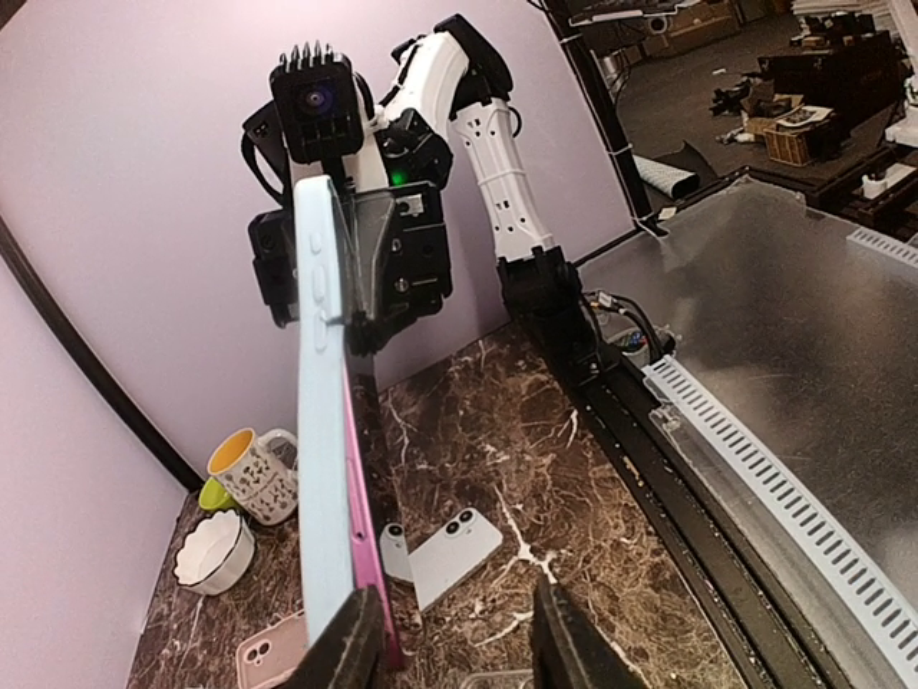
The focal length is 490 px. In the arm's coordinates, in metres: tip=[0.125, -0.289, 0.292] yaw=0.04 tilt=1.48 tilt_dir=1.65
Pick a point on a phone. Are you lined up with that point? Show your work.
Phone: pixel (367, 546)
Spot straight below the gripper: below the picture
Gap right in the picture ~ -0.016 m
Gap up in the picture ~ 0.013 m
Picture right, in the arm's axes = (cos(yaw), sin(yaw)) = (cos(0.04), sin(0.04)) = (0.999, 0.040)
Picture up, in the arm's axes = (-sin(yaw), cos(yaw)) = (-0.040, 0.999)
Move = gap right * picture right + gap up * picture up = -0.016 * (0.999, 0.040) + 0.013 * (-0.040, 0.999) = (-0.017, 0.012) m
Goal = tip + move = (0.125, -0.289) + (-0.017, 0.012) = (0.108, -0.277) m
Length of the move = sqrt((-0.017)**2 + 0.012**2) = 0.021 m
Lined up (within 0.02 m)? 0.021 >= 0.02, so no
